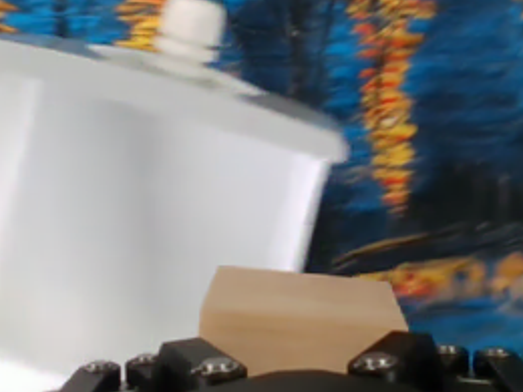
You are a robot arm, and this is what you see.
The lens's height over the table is 575 millimetres.
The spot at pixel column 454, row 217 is 0 millimetres above the table.
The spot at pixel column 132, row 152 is 107 millimetres above the table.
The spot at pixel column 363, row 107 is 0 millimetres above the table.
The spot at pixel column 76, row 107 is 105 millimetres above the table.
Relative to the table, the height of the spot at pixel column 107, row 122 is 106 millimetres.
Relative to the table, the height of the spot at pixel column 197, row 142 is 109 millimetres.
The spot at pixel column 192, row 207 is 109 millimetres above the table.
